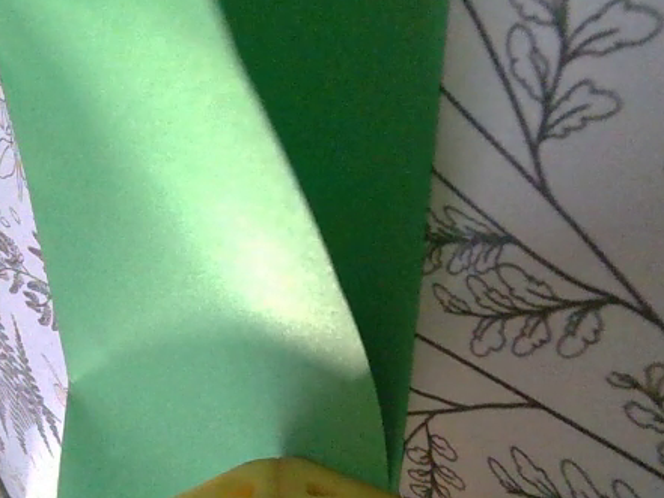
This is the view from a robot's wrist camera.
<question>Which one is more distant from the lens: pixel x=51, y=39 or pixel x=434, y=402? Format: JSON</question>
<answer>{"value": "pixel x=51, y=39"}</answer>
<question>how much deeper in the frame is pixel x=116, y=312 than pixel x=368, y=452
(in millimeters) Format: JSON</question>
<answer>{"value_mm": 37}</answer>
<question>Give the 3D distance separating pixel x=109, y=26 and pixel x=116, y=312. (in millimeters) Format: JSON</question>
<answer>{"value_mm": 56}</answer>
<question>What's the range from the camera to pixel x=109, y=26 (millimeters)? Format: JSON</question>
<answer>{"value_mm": 77}</answer>
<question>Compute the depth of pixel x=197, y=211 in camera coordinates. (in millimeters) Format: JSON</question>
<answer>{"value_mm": 81}</answer>
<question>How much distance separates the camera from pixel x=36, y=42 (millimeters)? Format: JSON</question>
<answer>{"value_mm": 93}</answer>
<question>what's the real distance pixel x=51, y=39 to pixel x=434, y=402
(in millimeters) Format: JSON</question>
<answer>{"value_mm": 78}</answer>
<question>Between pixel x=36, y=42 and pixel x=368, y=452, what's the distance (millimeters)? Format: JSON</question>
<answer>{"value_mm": 82}</answer>
